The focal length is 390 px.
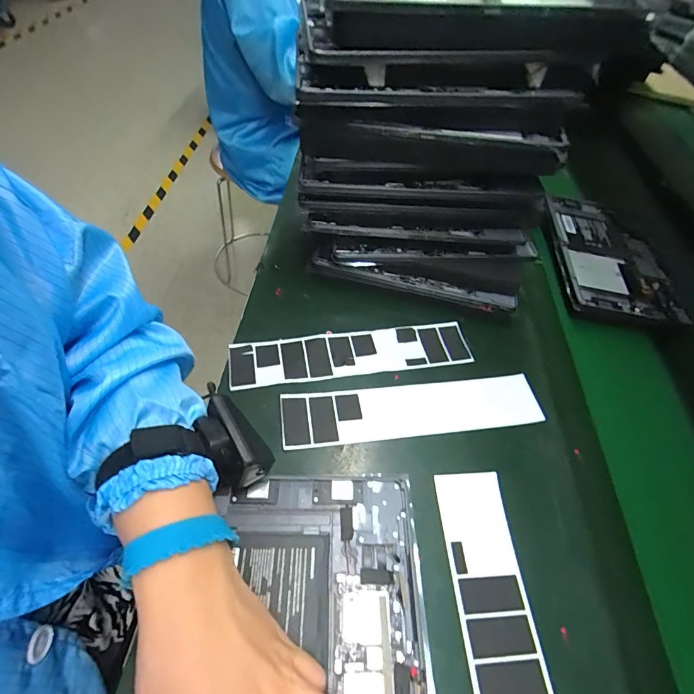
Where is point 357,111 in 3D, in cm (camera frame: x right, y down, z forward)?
(0.9, -20.8, 34.8)

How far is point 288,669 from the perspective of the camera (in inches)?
8.53

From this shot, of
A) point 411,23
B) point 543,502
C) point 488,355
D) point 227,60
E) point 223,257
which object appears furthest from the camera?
point 223,257

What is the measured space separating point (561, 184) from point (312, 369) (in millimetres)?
535

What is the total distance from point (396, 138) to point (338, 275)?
0.542ft

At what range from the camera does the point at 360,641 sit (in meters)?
0.256

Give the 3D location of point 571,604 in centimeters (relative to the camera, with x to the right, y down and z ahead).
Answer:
(18.2, 20.9, 30.8)

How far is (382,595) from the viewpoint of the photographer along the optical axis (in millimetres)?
272

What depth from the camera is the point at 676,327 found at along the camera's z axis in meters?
0.482

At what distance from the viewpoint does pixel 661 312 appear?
1.654 feet

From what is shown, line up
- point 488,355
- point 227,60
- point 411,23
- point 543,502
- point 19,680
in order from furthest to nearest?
1. point 227,60
2. point 488,355
3. point 543,502
4. point 411,23
5. point 19,680

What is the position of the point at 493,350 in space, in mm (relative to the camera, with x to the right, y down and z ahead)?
(170, 4, 450)

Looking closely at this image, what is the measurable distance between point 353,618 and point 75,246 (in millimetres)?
319

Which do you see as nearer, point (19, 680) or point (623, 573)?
point (19, 680)

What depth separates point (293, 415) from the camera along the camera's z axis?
1.233ft

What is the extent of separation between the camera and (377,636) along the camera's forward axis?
25.9cm

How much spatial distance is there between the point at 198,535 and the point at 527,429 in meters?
0.321

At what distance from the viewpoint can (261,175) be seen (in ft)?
3.464

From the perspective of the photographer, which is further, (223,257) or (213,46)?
(223,257)

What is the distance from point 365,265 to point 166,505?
0.325 m

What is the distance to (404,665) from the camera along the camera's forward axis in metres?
0.250

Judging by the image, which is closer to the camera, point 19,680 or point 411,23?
point 19,680

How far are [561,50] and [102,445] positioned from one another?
463mm
